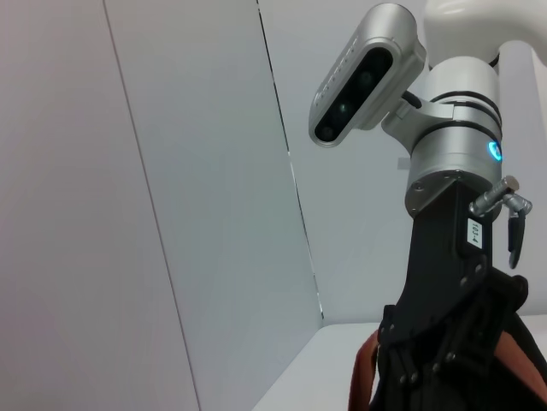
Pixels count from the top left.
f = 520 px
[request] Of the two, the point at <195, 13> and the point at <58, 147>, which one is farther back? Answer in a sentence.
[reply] The point at <195, 13> lies farther out.
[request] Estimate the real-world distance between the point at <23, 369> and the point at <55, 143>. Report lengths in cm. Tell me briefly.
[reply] Best guess: 20.0 centimetres.
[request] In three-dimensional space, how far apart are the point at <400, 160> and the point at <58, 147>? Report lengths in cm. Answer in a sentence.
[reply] I'd say 54.6 centimetres.
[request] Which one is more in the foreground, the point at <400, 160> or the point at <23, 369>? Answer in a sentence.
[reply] I'd say the point at <23, 369>.
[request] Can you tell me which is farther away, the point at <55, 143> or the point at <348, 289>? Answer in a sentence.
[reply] My answer is the point at <348, 289>.
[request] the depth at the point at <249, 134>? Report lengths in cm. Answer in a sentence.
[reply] I'd say 81.9 centimetres.
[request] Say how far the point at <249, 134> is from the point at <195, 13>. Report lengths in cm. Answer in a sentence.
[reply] They're about 19.4 centimetres apart.
